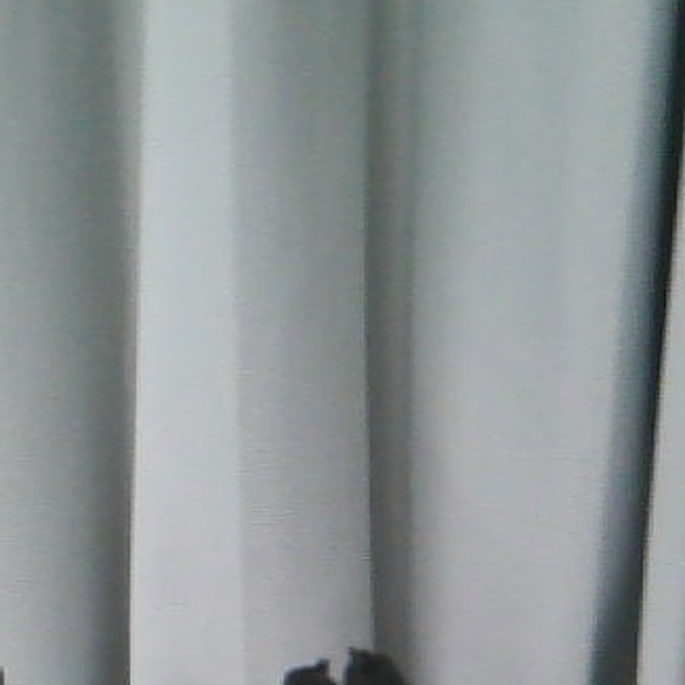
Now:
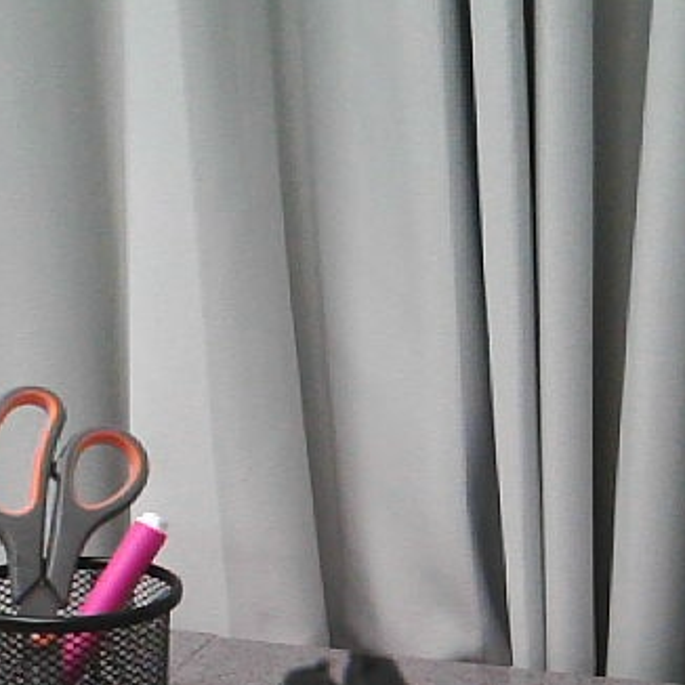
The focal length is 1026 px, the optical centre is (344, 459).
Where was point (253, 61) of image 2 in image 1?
[331, 42]
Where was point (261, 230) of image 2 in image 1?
[327, 300]
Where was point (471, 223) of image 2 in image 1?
[643, 310]
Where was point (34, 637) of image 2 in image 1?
out of view
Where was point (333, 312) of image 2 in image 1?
[421, 406]
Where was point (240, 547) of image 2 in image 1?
out of view
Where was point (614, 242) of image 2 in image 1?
out of view
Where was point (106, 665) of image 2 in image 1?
out of view
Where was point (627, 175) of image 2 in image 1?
out of view
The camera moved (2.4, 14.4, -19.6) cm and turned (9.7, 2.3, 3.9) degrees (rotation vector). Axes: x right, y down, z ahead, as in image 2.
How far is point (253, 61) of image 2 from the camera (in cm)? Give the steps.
In image 1: (331, 42)
Lens distortion: small
Without the rotation = (331, 42) rotated by (-9.7, -2.3, -3.9) degrees = (270, 236)
Disparity in y = 236 - 61 = 175 px
Pixels from centre = 236 - 459 = -223 px
Depth = (focal length * move down - pixels from centre * move ahead) / disparity = (1026 * 14.4 - (-223) * (-19.6)) / 175 = (14774.4 - 4370.8) / 175 = 10403.6 / 175 = 59.4 cm
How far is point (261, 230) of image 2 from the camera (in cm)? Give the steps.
In image 1: (327, 300)
Lens distortion: small
Without the rotation = (327, 300) rotated by (-9.7, -2.3, -3.9) degrees = (281, 478)
Disparity in y = 478 - 230 = 248 px
Pixels from centre = 478 - 459 = 19 px
Depth = (focal length * move down - pixels from centre * move ahead) / disparity = (1026 * 14.4 - 19 * (-19.6)) / 248 = (14774.4 - (-372.4)) / 248 = 15146.8 / 248 = 61.1 cm
